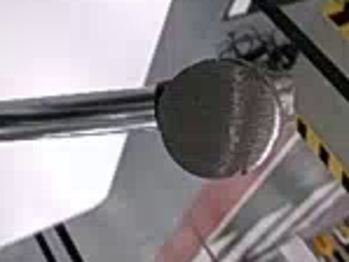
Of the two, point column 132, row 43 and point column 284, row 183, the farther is point column 284, row 183.
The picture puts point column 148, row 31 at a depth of 0.57 metres.
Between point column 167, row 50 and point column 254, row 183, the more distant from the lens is point column 254, row 183.
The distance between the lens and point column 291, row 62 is 2.74 metres.
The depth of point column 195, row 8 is 1.98 metres.
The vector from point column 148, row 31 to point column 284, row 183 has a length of 5.04 metres.
